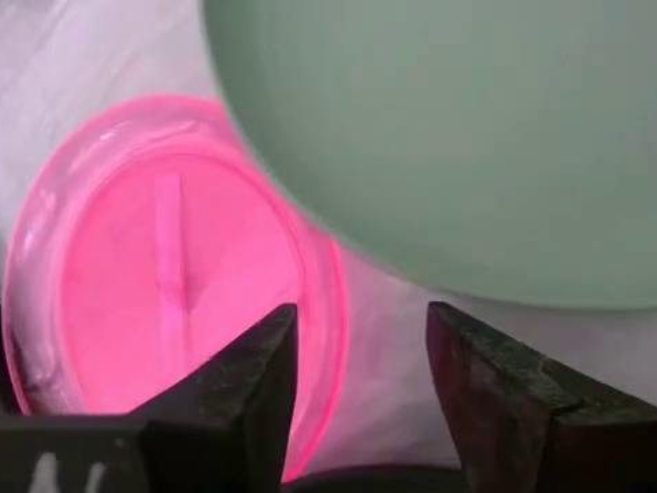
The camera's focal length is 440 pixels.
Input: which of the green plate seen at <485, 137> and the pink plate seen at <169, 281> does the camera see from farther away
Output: pink plate
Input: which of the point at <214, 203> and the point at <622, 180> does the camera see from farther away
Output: point at <214, 203>
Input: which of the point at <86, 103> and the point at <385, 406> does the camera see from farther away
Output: point at <86, 103>
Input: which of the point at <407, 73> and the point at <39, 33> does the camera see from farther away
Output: point at <39, 33>
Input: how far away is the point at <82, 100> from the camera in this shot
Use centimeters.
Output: 18.9
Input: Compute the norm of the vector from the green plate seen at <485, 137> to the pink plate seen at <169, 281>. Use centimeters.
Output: 12.3
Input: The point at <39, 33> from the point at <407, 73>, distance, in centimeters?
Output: 17.5
